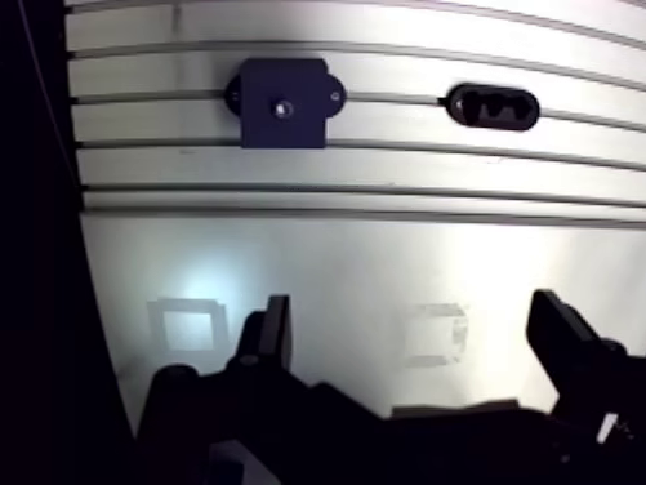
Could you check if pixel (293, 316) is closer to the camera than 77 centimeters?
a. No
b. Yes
b. Yes
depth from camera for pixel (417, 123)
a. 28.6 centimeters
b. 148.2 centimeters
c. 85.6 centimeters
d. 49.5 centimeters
d. 49.5 centimeters
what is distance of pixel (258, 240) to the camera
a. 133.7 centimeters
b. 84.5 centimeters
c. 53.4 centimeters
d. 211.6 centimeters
c. 53.4 centimeters
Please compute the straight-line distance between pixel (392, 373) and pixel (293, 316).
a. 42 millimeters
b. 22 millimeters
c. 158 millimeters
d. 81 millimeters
c. 158 millimeters
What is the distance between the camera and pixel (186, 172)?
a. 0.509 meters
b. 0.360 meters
a. 0.509 meters
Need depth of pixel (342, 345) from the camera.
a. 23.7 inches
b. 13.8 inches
a. 23.7 inches
